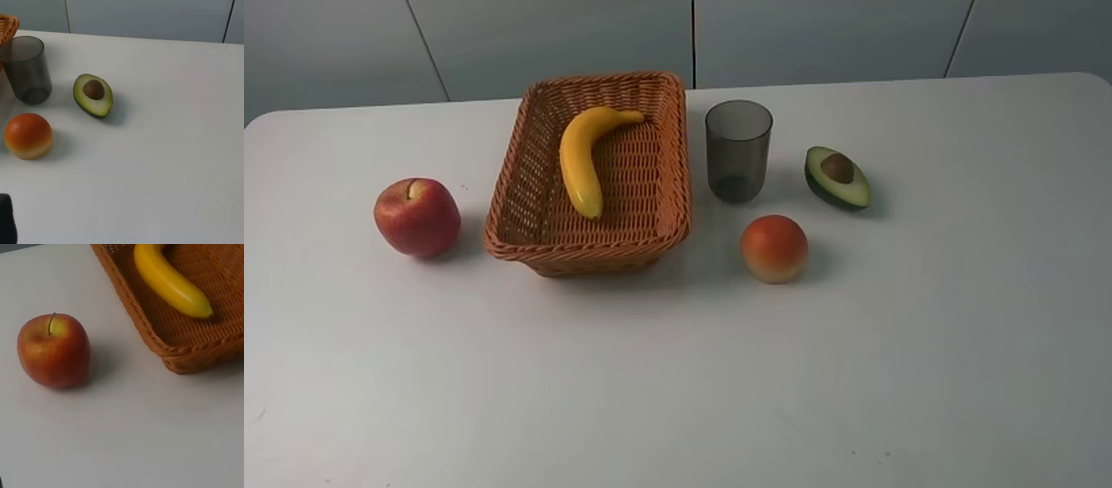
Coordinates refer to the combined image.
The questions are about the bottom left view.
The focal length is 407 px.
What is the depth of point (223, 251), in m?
0.575
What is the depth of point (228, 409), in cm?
45.5
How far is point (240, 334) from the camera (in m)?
0.432
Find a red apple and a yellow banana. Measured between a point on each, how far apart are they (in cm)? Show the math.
Red apple: pixel (53, 350), depth ≈ 42.5 cm
Yellow banana: pixel (170, 273), depth ≈ 52.7 cm
Offset across the image ≈ 17.2 cm
Depth offset = 52.7 - 42.5 = 10.2 cm
Straight-line distance = √(offset across the image² + depth offset²) = √(17.2² + 10.2²) = 20.0 cm
